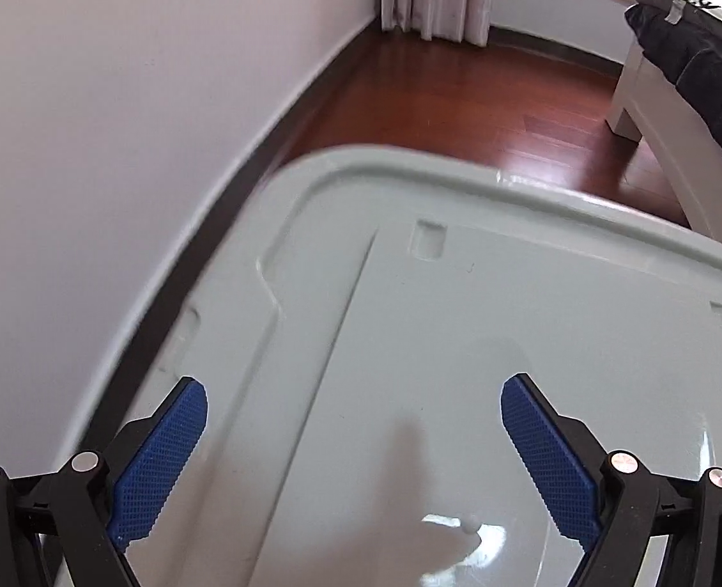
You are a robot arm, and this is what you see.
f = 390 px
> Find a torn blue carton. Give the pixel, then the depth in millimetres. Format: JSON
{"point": null, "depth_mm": null}
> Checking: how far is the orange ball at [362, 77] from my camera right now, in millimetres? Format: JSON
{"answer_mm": null}
